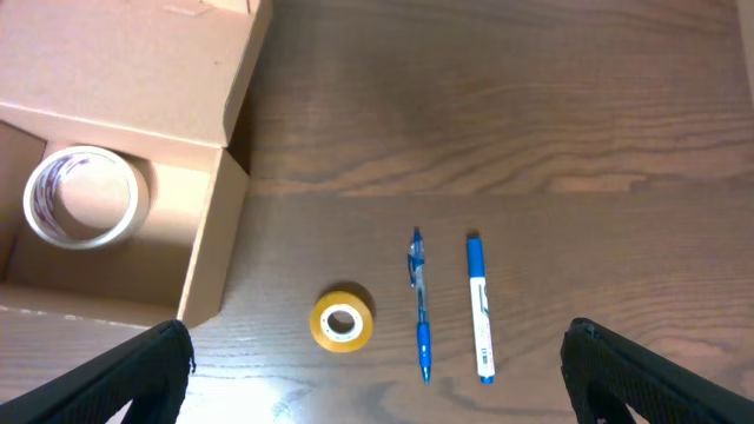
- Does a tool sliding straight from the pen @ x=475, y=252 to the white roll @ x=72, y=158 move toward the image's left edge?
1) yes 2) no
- 1
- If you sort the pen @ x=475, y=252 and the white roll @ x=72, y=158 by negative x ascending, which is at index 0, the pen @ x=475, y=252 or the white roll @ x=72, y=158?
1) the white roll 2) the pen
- 2
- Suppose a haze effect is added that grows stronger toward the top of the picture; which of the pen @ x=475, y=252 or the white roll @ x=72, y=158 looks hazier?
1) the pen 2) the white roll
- 2
